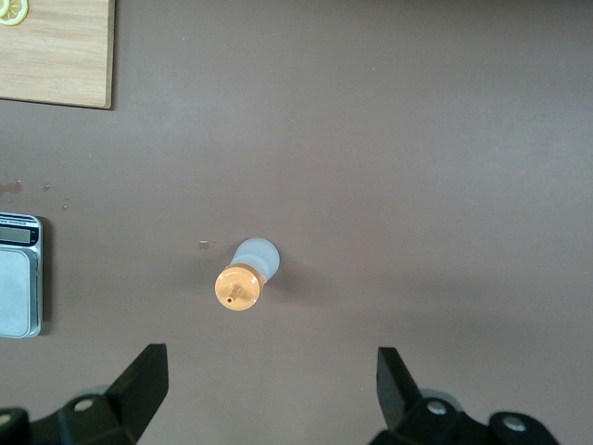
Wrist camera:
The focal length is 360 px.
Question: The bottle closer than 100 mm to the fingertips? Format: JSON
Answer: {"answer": false}

